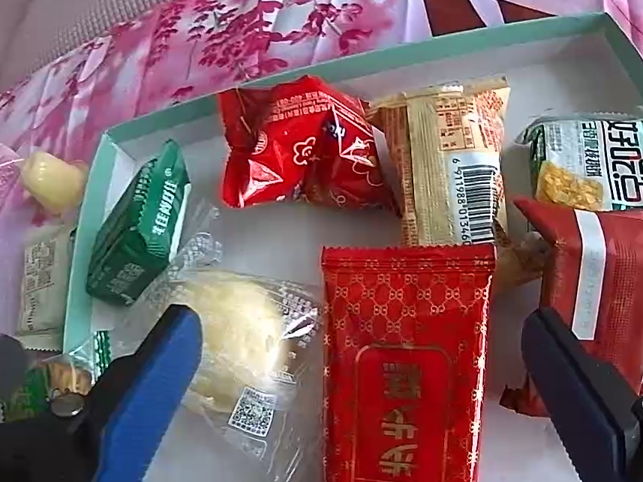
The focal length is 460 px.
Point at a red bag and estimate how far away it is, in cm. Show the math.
Pixel: (301, 150)
Opposite edges: (226, 142), (374, 142)
Size in the image = 374 - 226 = 148 px
Real size ≈ 6.3 cm
Depth = focal length · real size / size in the image = 460 · 6.3 / 148 = 19.6 cm
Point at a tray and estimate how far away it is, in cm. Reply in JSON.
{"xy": [574, 73], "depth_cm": 22.0}
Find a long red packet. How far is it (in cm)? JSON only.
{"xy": [402, 390], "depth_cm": 14.2}
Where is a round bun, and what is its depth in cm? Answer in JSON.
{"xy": [237, 341], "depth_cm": 15.0}
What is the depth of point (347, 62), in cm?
22.4
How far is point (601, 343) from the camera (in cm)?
12.8
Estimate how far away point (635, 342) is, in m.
0.127
